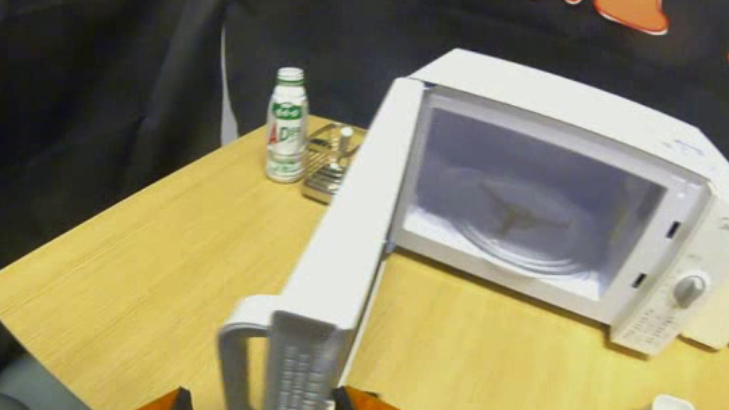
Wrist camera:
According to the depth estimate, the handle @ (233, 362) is 224 mm from the camera.
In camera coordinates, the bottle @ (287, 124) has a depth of 636 mm.
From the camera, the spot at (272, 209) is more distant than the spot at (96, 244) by 124 mm.
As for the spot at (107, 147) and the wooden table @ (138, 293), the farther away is the spot at (107, 147).
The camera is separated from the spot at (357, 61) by 935 mm.
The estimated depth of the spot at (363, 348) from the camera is 431 mm.
